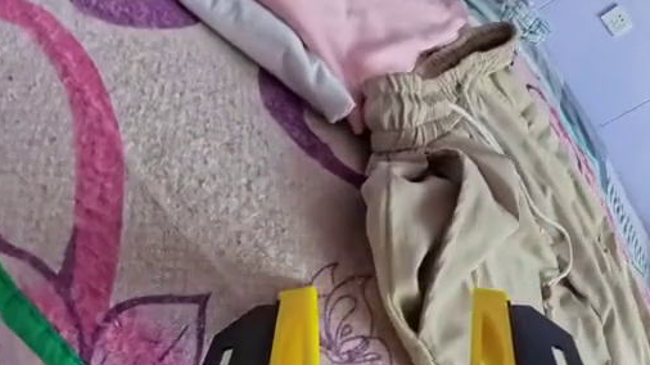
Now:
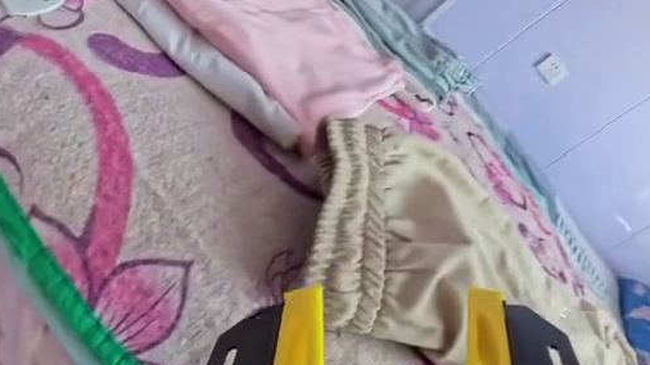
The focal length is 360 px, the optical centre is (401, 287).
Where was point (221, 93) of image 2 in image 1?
[246, 45]
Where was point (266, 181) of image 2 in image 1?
[305, 170]
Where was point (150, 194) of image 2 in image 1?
[149, 202]
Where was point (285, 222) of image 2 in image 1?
[330, 226]
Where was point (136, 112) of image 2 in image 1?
[129, 83]
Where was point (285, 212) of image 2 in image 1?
[330, 212]
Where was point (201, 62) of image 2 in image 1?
[219, 6]
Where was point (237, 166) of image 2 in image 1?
[266, 151]
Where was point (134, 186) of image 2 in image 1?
[126, 194]
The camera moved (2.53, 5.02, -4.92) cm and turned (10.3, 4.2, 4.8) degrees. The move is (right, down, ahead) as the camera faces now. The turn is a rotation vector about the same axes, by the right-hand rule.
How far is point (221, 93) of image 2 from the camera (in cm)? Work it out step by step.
Match in image 1: (246, 45)
Lens distortion: too large to triangulate
Depth ≈ 23.2 cm
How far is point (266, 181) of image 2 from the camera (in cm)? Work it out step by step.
Match in image 1: (305, 170)
Lens distortion: too large to triangulate
Depth ≈ 23.8 cm
